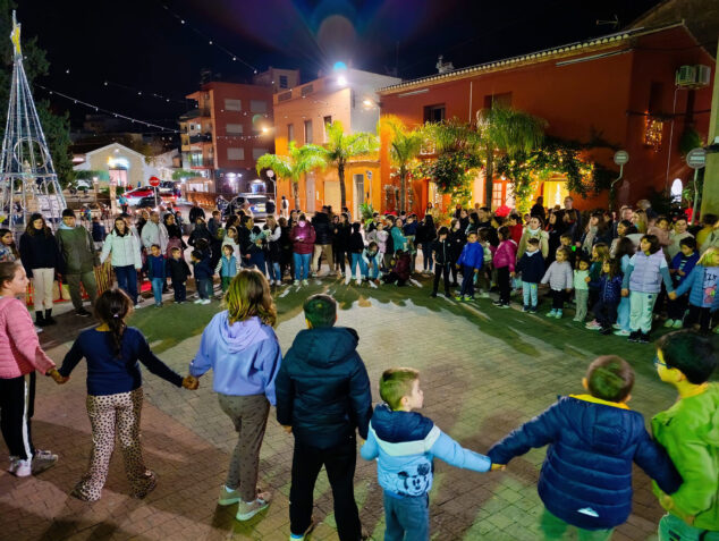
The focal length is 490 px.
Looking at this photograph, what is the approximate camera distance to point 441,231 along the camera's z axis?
1062 cm

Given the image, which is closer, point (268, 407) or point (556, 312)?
point (268, 407)

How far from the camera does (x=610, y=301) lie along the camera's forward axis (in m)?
8.29

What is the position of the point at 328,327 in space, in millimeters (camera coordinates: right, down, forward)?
(-195, 354, 3068)

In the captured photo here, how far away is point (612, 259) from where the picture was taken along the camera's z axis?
8227 millimetres

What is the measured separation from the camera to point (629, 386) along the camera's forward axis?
2.49m

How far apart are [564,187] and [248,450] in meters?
16.9

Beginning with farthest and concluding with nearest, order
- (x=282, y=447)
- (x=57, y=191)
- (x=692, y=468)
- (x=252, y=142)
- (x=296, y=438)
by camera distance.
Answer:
(x=252, y=142) → (x=57, y=191) → (x=282, y=447) → (x=296, y=438) → (x=692, y=468)

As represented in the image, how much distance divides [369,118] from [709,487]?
100 feet

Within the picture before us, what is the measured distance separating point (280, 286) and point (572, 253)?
22.2ft

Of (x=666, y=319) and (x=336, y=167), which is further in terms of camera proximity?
(x=336, y=167)

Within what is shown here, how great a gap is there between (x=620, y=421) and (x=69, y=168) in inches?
1012

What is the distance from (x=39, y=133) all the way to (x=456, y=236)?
13.8 m

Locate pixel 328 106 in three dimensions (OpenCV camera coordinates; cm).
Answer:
(-202, -1065, 3180)

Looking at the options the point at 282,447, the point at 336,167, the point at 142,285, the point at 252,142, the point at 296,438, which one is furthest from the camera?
the point at 252,142

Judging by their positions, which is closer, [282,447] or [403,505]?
[403,505]

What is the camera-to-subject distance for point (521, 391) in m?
6.10

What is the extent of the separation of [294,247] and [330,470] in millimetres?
9420

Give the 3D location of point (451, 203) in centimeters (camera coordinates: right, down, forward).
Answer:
(371, -269, 1970)

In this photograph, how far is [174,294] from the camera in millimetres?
11242

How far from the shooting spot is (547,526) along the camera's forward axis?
2.72m

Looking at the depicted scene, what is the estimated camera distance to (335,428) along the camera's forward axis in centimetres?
305

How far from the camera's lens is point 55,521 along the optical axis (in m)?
3.82
